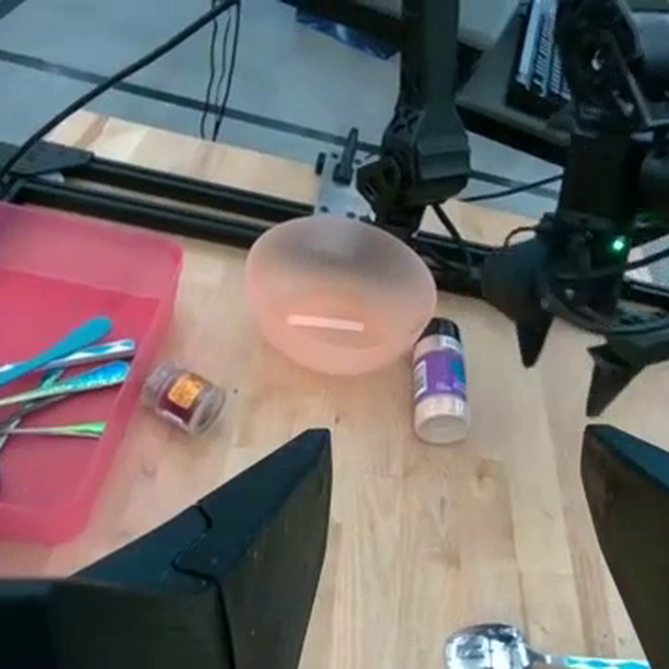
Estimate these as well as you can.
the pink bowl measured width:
17.0 cm.
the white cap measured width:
4.6 cm.
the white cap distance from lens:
51.0 cm.
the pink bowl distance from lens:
60.0 cm.
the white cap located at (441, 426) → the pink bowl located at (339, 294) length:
17.6 cm.
